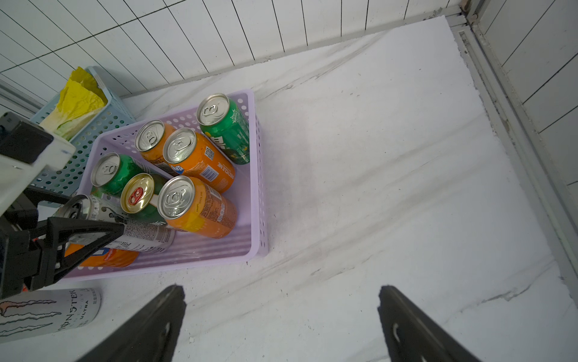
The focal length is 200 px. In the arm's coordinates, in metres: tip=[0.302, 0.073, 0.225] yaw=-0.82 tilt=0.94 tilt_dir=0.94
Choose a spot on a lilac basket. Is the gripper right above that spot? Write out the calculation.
Lilac basket: at (219, 251)
Spot straight below the gripper: (320, 289)
Offset right in the image ≈ -0.164 m
Offset up in the image ≈ 0.052 m
Image right, in the arm's axes = (cos(yaw), sin(yaw)) = (cos(-0.82), sin(-0.82)) = (0.682, -0.731)
Image up, in the arm's axes = (-sin(yaw), cos(yaw)) = (0.731, 0.682)
Move = offset right × image right + offset up × image up = -0.164 × (0.682, -0.731) + 0.052 × (0.731, 0.682) = (-0.074, 0.155) m
Goal = tip + move = (0.302, 0.073) + (-0.074, 0.155) = (0.228, 0.228) m
Distance to move = √((-0.074)² + 0.155²) = 0.172 m
Lined up (within 0.02 m)? 0.172 ≥ 0.02, so no
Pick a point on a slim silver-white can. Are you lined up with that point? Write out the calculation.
Slim silver-white can: at (143, 231)
Spot straight below the gripper: (320, 289)
Offset right in the image ≈ -0.259 m
Offset up in the image ≈ 0.072 m
Image right, in the arm's axes = (cos(yaw), sin(yaw)) = (cos(-0.82), sin(-0.82)) = (0.682, -0.731)
Image up, in the arm's axes = (-sin(yaw), cos(yaw)) = (0.731, 0.682)
Move = offset right × image right + offset up × image up = -0.259 × (0.682, -0.731) + 0.072 × (0.731, 0.682) = (-0.124, 0.238) m
Goal = tip + move = (0.302, 0.073) + (-0.124, 0.238) = (0.178, 0.311) m
Distance to move = √((-0.124)² + 0.238²) = 0.268 m
Lined up (within 0.02 m)? 0.268 ≥ 0.02, so no
